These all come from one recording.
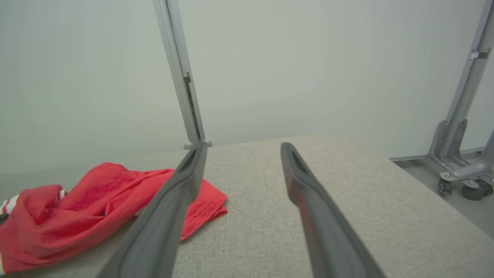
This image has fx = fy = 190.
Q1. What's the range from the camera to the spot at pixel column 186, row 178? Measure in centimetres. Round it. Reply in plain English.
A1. 8 cm, roughly.

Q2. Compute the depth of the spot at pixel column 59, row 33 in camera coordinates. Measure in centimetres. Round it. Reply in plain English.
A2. I'd say 55 cm.

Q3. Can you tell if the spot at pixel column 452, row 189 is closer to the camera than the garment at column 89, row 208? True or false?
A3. False.

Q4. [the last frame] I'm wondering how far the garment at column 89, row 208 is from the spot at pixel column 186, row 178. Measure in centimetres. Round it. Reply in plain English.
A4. Approximately 25 cm.

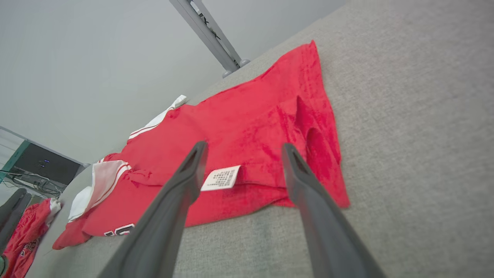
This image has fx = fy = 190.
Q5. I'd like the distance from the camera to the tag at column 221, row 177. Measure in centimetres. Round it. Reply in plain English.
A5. 15 cm, roughly.

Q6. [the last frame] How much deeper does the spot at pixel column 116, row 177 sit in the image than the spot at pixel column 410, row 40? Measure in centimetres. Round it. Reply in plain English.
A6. Just about 12 cm.

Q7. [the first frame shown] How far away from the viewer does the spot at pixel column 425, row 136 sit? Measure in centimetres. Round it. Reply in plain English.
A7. The spot at pixel column 425, row 136 sits about 77 cm away.

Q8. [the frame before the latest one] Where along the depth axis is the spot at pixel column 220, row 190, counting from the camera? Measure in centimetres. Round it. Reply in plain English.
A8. Its depth is about 28 cm.

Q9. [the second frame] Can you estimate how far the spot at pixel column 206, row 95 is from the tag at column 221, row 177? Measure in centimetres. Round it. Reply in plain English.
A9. The distance is about 22 cm.

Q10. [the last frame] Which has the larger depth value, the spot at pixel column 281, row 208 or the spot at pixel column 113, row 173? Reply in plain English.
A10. I'd go with the spot at pixel column 113, row 173.

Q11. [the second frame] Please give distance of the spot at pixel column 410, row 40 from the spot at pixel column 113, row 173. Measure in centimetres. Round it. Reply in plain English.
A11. 40 cm

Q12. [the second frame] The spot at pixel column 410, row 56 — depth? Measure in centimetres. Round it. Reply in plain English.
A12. It's 16 cm away.

